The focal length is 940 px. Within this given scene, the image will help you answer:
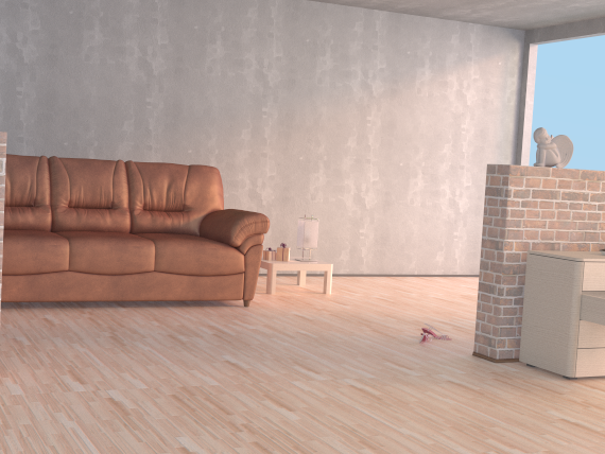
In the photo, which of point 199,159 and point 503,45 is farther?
point 503,45

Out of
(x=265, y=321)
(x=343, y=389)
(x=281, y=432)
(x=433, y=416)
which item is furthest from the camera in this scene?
(x=265, y=321)

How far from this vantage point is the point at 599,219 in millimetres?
5264

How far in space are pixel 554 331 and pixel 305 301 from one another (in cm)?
248

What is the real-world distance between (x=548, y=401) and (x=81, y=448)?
7.00ft

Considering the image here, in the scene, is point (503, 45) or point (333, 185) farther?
point (503, 45)

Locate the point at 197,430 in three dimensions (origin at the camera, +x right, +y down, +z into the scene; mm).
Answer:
(-382, 743, 3429)

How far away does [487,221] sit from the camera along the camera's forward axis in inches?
202

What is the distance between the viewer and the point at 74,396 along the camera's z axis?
150 inches

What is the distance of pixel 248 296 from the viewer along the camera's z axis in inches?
255

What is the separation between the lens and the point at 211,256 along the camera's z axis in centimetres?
631

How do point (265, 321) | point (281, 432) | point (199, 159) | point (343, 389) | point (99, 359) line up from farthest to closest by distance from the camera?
point (199, 159)
point (265, 321)
point (99, 359)
point (343, 389)
point (281, 432)

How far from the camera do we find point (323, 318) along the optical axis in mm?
6184

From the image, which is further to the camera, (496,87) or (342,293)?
(496,87)

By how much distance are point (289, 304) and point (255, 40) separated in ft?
8.72

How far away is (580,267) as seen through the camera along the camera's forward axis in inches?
183

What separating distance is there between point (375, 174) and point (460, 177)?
0.96 m

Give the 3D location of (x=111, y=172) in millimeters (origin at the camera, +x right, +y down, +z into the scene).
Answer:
(-1376, -394, 6776)

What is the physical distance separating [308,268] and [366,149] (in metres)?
1.85

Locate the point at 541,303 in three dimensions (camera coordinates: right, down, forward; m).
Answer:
(1.23, 0.40, 4.88)

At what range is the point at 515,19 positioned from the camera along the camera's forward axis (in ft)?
28.9

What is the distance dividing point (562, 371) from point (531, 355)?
0.24 metres

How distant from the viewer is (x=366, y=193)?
28.9 ft
